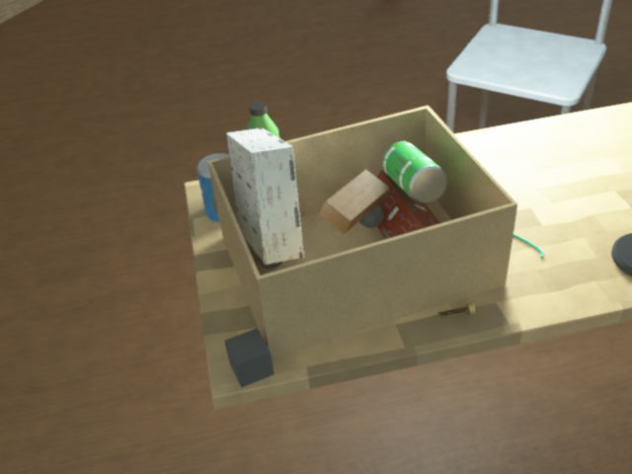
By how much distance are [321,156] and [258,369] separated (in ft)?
1.333

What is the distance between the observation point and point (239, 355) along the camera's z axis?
1.047m

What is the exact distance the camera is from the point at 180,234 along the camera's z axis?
2614mm

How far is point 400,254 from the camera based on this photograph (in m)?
1.056

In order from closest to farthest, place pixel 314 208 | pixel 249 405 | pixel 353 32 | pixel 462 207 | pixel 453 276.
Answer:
pixel 453 276, pixel 462 207, pixel 314 208, pixel 249 405, pixel 353 32

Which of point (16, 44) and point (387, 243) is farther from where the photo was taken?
point (16, 44)

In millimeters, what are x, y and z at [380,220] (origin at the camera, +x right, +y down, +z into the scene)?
(108, -27, 1219)

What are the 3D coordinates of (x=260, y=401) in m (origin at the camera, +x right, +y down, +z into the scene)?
(-0.157, 0.462, 2.052)

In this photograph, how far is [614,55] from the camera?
3358 millimetres

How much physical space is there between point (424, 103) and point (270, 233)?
7.316 ft

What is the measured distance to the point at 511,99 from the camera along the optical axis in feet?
10.301

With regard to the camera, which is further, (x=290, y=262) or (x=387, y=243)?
(x=290, y=262)

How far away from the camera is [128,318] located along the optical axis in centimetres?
232.3

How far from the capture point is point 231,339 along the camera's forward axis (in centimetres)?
107.0

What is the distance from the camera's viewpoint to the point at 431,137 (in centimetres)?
130.1

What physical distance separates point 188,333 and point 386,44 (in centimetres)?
195.7

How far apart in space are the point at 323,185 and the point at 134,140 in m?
1.963
